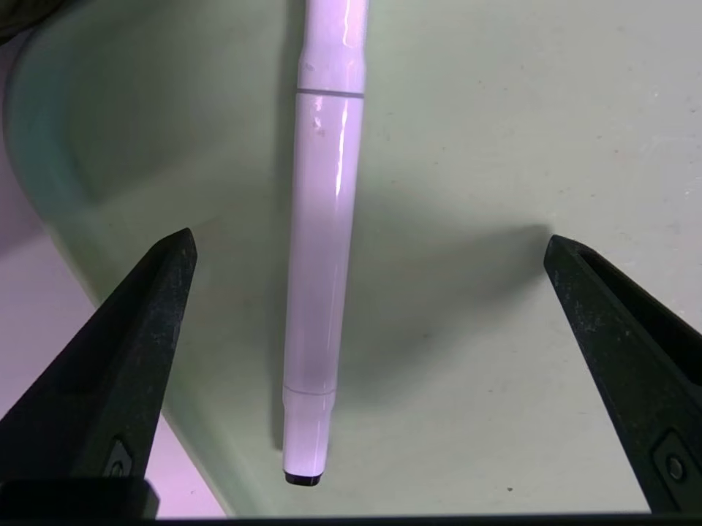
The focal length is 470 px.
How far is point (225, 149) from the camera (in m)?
0.127
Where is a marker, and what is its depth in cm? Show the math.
Position in the image: (319, 255)
Edges: (290, 239), (350, 243)
Size in the image = √((350 - 290)² + (243 - 239)²) = 60 px
Real size ≈ 1.6 cm
Depth = focal length × real size / size in the image = 470 × 1.6 / 60 = 12.5 cm
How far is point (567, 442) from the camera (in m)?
0.149
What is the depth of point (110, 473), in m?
0.072
